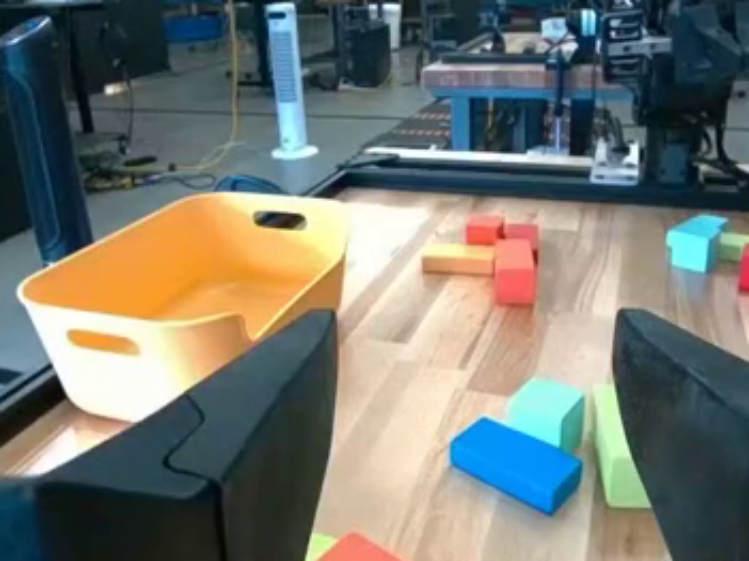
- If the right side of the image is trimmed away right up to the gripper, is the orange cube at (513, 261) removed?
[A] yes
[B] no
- [A] yes
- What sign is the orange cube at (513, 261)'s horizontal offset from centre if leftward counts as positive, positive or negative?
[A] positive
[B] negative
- [B] negative
